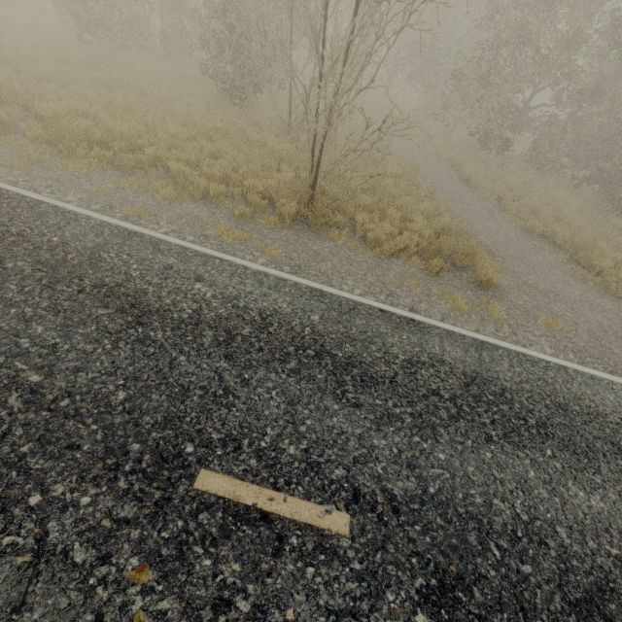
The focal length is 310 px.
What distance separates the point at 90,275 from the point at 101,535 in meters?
3.43

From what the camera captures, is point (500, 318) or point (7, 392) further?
point (500, 318)

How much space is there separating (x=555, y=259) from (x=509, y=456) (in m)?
9.33

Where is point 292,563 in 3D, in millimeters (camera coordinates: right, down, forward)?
(-161, 2148, 2648)

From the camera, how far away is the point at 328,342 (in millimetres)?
4660

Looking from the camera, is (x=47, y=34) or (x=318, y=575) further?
(x=47, y=34)

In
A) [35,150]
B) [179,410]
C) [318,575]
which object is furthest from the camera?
[35,150]

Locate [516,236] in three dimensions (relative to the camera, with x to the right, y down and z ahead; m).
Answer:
(7.33, -2.65, 11.09)

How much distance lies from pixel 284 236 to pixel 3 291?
4.74m

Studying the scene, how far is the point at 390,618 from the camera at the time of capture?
100.0 inches

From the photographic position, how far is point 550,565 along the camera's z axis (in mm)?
3104

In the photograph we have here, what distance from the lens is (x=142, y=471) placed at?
9.42 feet

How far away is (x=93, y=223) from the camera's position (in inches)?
217

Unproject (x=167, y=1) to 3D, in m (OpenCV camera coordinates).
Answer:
(-6.58, -14.21, 14.27)

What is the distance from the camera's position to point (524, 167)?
1869 cm

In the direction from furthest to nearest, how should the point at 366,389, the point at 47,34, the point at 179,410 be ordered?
the point at 47,34
the point at 366,389
the point at 179,410

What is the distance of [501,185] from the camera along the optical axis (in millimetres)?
14656

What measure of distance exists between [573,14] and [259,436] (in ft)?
70.4

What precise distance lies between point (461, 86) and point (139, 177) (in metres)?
19.4

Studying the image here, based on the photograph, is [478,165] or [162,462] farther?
[478,165]

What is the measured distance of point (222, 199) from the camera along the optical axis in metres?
7.45

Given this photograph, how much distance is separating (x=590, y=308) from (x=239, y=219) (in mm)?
9075

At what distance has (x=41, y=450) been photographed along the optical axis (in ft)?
9.23
